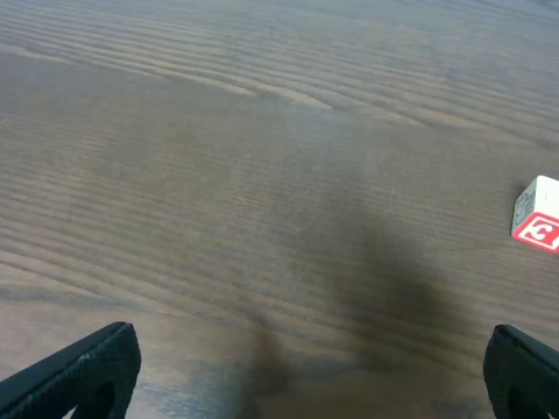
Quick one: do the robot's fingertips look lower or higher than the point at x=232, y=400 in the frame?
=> higher
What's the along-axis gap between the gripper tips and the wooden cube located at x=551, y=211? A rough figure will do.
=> 12 cm
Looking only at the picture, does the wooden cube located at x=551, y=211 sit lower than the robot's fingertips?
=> no
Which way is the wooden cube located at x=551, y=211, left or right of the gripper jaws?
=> right
